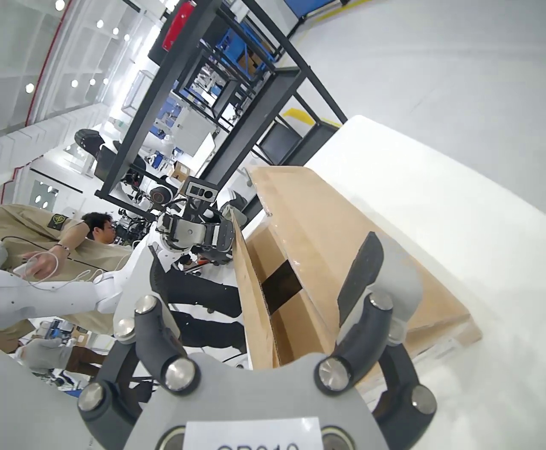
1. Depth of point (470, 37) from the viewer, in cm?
Point (470, 37) sits about 102.5 cm away.
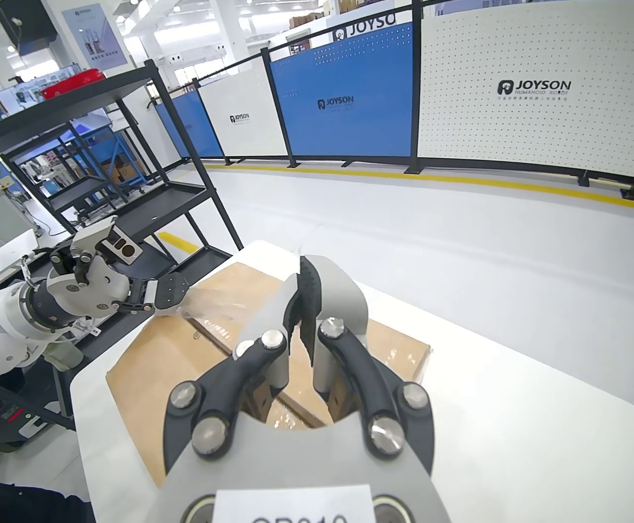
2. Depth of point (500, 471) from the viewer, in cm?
Point (500, 471) sits about 25.8 cm away.
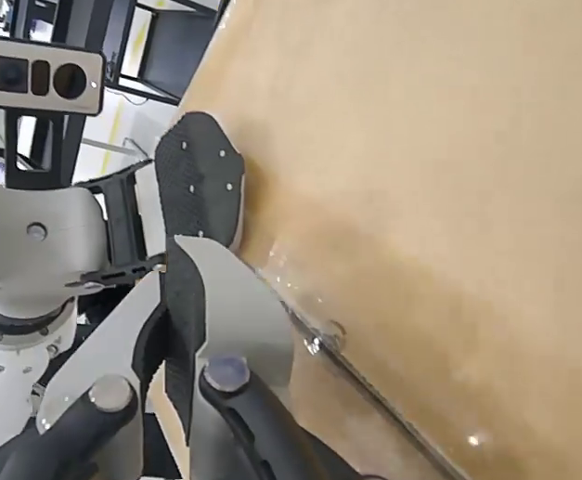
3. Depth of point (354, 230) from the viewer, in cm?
Point (354, 230) sits about 14.3 cm away.
